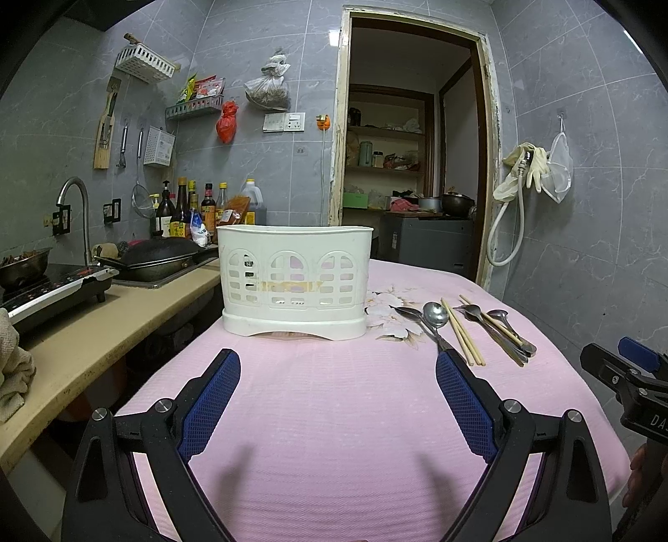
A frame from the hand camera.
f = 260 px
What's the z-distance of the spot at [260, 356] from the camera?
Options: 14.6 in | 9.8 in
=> 9.8 in
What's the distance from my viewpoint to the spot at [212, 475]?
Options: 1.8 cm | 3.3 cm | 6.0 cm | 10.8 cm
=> 10.8 cm
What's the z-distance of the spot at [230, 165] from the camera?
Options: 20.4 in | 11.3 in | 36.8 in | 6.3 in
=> 36.8 in
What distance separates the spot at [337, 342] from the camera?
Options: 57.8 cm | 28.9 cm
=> 28.9 cm
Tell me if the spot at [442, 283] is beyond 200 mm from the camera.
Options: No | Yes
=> Yes
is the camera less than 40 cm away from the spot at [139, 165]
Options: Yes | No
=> No
